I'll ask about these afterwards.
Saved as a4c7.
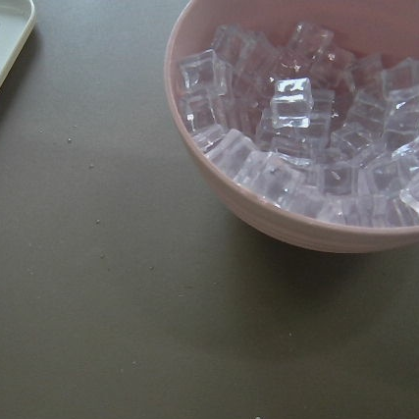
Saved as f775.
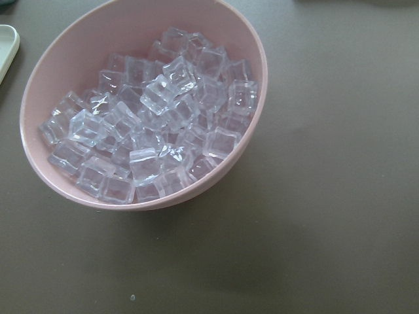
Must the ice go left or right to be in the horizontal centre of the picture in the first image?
Left.

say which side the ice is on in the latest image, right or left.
Left.

